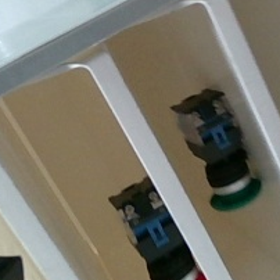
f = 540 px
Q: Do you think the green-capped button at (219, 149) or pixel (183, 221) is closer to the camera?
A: pixel (183, 221)
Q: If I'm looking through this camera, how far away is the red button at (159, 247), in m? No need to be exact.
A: 0.33m
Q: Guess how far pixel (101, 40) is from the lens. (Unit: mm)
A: 244mm
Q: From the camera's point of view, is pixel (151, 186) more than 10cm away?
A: yes
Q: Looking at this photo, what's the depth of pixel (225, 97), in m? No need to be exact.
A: 0.34m
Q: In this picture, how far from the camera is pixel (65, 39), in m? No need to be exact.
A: 0.24m
